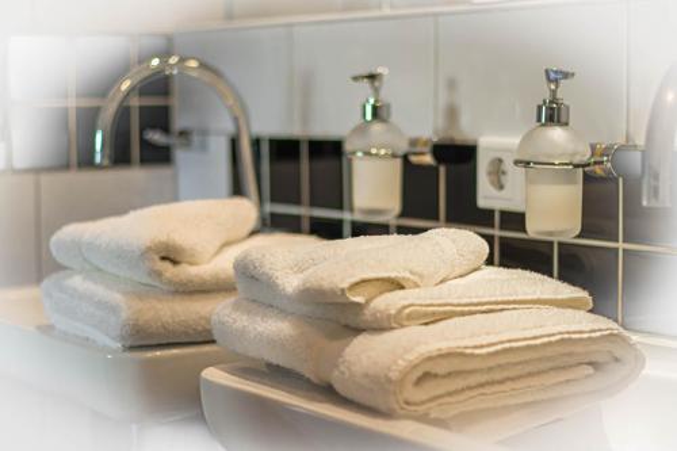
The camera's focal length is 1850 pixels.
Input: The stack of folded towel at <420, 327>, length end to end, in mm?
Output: Maybe 359 millimetres.
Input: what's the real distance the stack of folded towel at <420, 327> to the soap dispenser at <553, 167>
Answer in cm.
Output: It's about 31.4 centimetres.
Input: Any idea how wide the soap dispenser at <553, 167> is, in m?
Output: Around 0.067 metres, I'd say.
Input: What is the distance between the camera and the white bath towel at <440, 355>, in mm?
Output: It's about 1501 millimetres away.
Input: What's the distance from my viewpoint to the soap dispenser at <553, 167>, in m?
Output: Estimated at 1.781 metres.
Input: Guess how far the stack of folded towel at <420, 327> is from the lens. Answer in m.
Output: About 1.537 metres.
